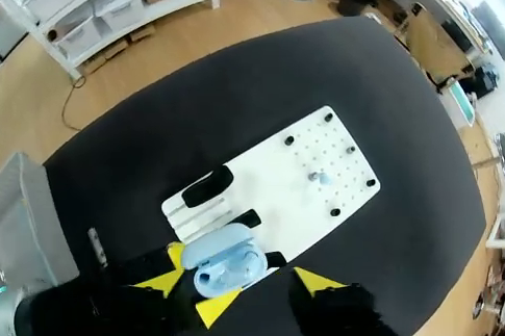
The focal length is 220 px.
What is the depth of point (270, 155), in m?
0.300
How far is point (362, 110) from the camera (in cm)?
32.9
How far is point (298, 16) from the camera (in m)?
1.229
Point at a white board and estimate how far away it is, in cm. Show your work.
Pixel: (273, 184)
Edge pixels: (244, 153), (304, 249)
Size in pixels = √((304 − 244)² + (249 − 153)²) = 113 px
True size ≈ 15.5 cm
Distance = focal length × true size ÷ size in pixels = 220 × 15.5 ÷ 113 = 30.2 cm
